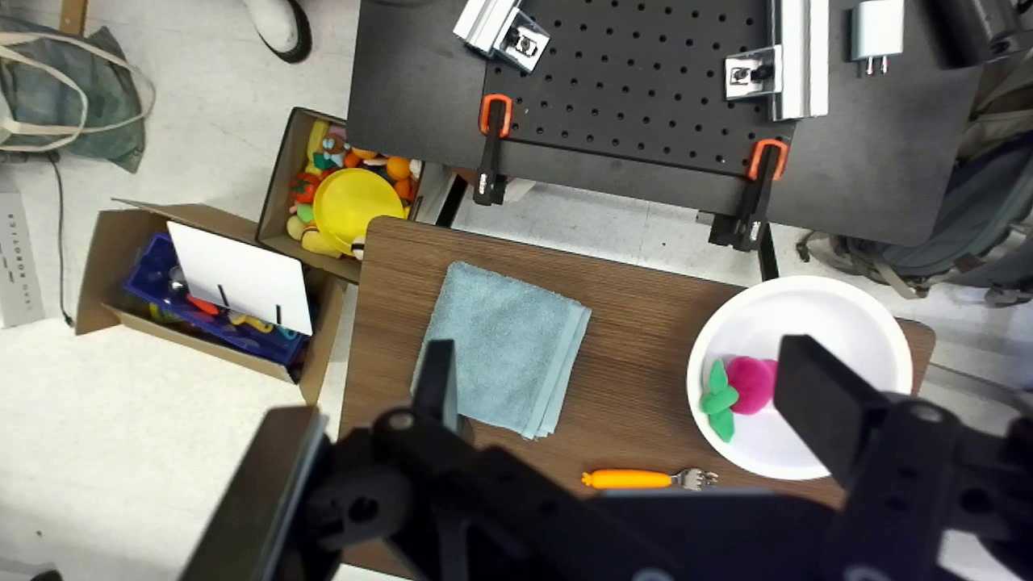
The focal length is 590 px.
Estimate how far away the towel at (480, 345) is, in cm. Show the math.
Physical span ≈ 16.5 cm
Edge pixels: (428, 328), (569, 374)
Span in pixels = √((569 − 428)² + (374 − 328)²) = 148 px
Distance = focal length × physical span ÷ span in pixels = 590 × 16.5 ÷ 148 = 65.8 cm
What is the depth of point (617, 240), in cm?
130.7
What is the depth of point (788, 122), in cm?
57.5
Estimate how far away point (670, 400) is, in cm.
64.7
